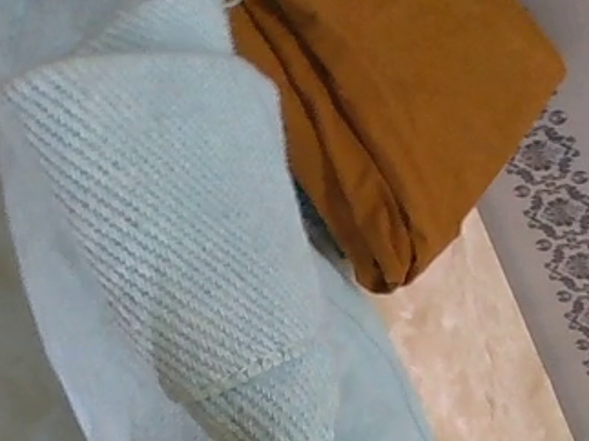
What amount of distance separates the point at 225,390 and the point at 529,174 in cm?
62.4

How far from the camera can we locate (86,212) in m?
0.087

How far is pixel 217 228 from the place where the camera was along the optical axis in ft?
0.296

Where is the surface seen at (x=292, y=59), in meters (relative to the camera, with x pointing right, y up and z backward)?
(-0.001, 0.094, -0.428)

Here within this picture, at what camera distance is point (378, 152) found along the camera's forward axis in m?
0.445

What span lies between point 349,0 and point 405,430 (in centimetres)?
30.3

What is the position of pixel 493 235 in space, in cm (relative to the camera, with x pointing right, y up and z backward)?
(19.9, -1.6, -71.5)

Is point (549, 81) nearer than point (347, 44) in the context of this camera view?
No

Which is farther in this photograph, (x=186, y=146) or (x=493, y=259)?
(x=493, y=259)

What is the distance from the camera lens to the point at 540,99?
0.555 m

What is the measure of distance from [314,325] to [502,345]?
63.3cm

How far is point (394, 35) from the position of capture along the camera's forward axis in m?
0.477

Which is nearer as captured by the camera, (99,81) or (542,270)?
(99,81)

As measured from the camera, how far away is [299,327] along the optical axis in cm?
9.3

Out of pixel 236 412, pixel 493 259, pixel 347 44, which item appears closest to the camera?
pixel 236 412

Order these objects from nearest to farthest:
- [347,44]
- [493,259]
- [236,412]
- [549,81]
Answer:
[236,412], [347,44], [549,81], [493,259]

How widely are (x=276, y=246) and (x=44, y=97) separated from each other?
3.3cm

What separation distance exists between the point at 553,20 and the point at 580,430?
0.445m

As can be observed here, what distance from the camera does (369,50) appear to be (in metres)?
0.452

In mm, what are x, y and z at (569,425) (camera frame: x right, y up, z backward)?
(302, -225, -768)

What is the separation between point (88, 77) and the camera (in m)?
0.087

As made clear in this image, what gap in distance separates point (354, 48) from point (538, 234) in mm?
342

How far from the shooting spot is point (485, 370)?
658 mm
